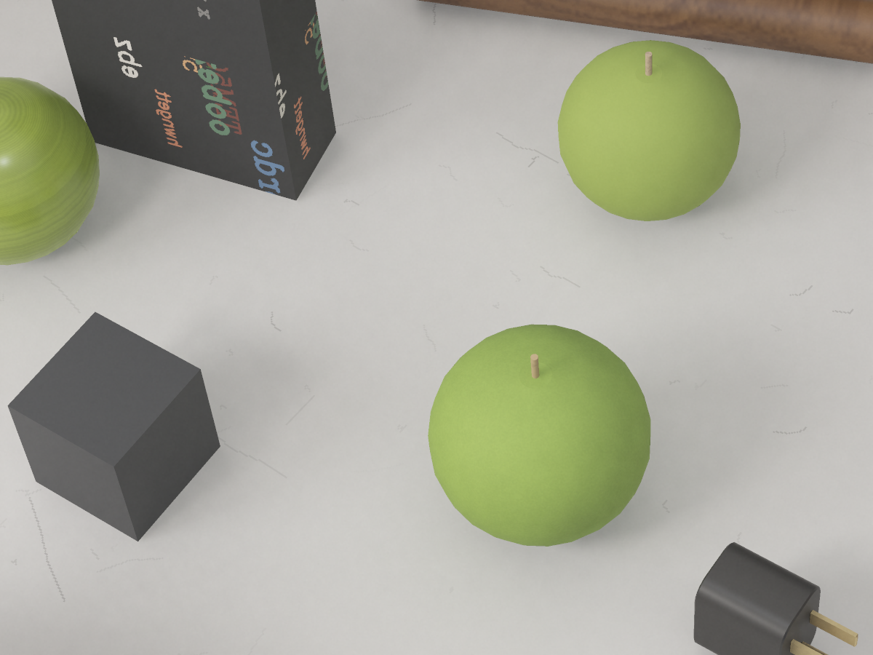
Pick the nearer of the plug seen at <759, 608> and pixel <335, 204>. -> plug seen at <759, 608>
How much is the distance from the cube seen at <116, 425> to the plug seen at <759, 608>? Measure in centimetres. -> 22.5
Compute the depth of the cube seen at <116, 425> in camera coordinates. Measure in centimetres. -> 81.7
Give me the range from the camera to pixel <37, 475>. Measure in centimetres. -> 85.7
In three-dimensional space, how far apart are pixel <335, 204> and pixel <635, 260>? Measure in centimetres. -> 11.9
